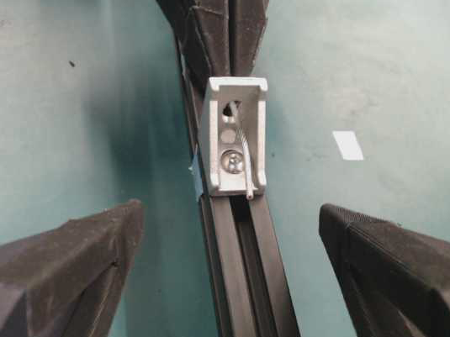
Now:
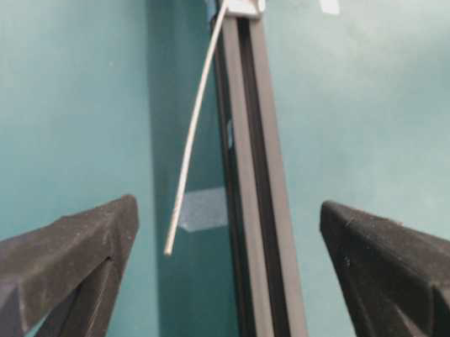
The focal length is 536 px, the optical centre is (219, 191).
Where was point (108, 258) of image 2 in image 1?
on the gripper
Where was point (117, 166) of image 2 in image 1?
out of view
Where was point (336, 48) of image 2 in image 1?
[368, 203]
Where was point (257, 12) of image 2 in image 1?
[257, 186]
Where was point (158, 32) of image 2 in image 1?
hidden
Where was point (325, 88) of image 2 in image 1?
hidden
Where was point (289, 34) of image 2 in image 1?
[306, 194]
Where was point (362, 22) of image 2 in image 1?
[396, 164]
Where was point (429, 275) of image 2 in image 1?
on the gripper
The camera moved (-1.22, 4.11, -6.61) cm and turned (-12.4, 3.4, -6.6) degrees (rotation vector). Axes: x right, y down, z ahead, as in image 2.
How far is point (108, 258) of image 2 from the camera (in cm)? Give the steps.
Same point in image 1: it moves with the camera, so can't triangulate
Depth by eye: about 13.8 cm
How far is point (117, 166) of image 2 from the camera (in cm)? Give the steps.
Same point in image 1: out of view, so can't triangulate
Depth by eye: about 23.3 cm
